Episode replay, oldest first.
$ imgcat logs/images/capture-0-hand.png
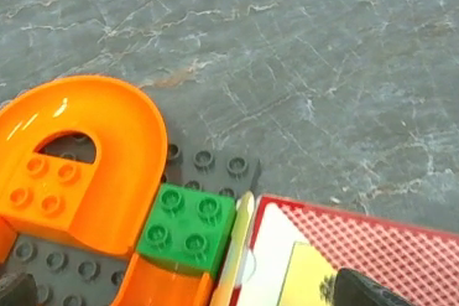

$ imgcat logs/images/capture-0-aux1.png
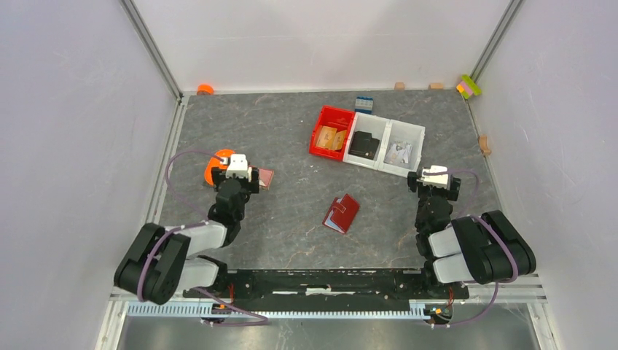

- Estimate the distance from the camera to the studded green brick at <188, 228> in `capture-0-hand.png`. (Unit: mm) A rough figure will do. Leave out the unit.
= 208
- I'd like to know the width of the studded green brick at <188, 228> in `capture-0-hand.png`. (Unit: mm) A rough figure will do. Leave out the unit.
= 33
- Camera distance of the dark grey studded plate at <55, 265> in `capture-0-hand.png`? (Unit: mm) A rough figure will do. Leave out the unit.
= 231
